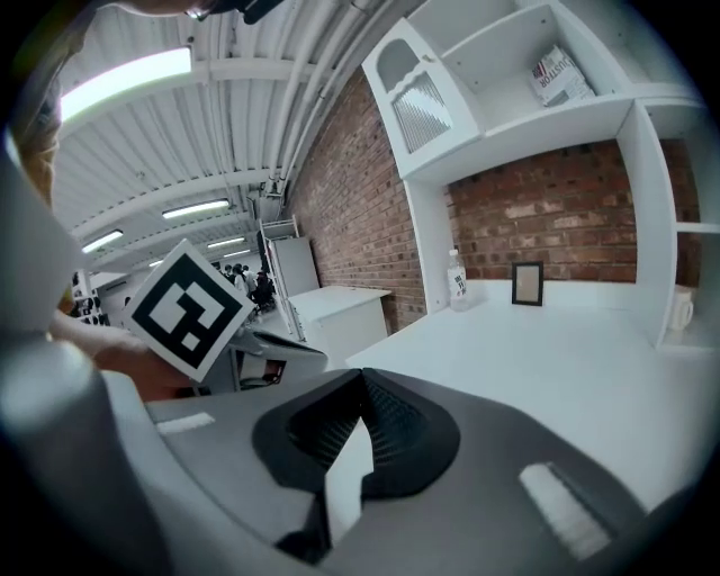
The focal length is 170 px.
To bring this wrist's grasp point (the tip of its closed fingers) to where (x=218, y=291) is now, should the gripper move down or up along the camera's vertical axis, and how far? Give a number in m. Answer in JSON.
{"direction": "up", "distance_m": 0.048}

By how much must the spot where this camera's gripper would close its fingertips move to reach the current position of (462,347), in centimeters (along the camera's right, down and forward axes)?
(24.8, 10.0, 24.8)

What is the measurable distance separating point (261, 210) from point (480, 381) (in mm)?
4217

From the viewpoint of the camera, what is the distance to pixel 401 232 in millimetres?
975

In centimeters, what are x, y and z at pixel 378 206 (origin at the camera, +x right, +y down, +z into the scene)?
(11.2, -51.1, 106.8)

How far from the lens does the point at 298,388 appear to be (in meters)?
0.076

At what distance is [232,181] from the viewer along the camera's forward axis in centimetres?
208.5

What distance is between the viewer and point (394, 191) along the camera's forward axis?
0.923m

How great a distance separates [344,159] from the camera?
1.210m

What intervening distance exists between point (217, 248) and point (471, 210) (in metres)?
5.796

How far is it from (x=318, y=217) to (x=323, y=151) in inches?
29.35

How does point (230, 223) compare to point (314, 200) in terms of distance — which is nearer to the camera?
point (314, 200)

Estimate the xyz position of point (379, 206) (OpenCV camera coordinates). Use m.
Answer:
(0.118, -0.506, 1.058)

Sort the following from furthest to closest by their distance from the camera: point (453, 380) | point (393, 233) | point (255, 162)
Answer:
point (255, 162) > point (393, 233) > point (453, 380)

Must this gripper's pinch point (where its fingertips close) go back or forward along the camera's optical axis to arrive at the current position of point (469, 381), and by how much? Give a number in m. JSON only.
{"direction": "forward", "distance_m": 0.143}

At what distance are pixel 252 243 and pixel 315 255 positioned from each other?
3.552 metres

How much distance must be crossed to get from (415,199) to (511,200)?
366 mm

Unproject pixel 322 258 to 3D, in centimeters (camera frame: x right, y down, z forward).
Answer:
(-51.4, -32.5, 215.9)

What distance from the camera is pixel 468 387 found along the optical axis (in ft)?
0.783

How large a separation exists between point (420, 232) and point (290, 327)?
2.452 metres

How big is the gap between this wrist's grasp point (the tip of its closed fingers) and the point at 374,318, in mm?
1023

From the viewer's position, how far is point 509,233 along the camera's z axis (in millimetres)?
504

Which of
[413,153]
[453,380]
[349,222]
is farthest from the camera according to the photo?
[349,222]

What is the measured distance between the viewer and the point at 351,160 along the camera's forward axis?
1.147m

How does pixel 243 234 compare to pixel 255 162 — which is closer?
pixel 255 162

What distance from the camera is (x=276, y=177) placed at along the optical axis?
210.6 centimetres

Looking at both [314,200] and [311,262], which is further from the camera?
[311,262]
